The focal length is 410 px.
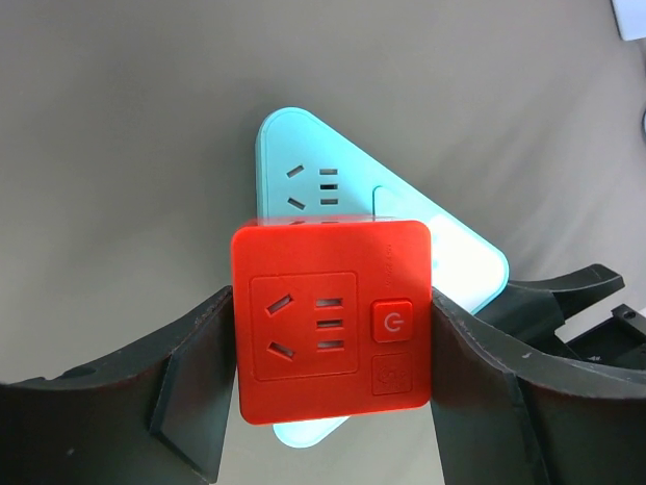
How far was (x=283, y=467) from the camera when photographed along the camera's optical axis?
0.765ft

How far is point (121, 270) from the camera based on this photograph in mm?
175

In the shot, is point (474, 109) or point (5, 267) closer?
point (5, 267)

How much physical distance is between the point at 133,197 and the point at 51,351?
7.2cm

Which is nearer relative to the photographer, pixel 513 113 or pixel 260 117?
pixel 260 117

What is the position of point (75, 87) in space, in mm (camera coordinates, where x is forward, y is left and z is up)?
(156, 95, 59)

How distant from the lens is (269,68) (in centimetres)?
19.1

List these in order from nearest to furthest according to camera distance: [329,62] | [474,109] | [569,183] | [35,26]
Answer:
1. [35,26]
2. [329,62]
3. [474,109]
4. [569,183]

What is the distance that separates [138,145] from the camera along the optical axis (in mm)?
170

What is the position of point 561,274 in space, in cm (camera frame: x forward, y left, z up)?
(33.8, -20.1, -2.7)

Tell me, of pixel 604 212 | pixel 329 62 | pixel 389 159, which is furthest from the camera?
pixel 604 212

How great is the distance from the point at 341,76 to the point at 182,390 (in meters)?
0.174

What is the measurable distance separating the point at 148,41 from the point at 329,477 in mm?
256

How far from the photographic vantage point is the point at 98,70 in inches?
6.24

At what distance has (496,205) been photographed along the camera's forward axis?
284 millimetres

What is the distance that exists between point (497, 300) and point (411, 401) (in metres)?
0.125

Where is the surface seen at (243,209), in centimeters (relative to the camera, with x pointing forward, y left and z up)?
(19.7, 3.8, 1.6)

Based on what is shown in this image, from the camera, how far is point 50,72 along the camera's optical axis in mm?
152

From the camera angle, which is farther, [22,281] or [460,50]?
[460,50]

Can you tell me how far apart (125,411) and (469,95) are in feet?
0.842

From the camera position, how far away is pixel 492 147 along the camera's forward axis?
0.273 m

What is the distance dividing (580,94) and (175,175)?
309mm

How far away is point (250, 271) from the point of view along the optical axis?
0.115 metres
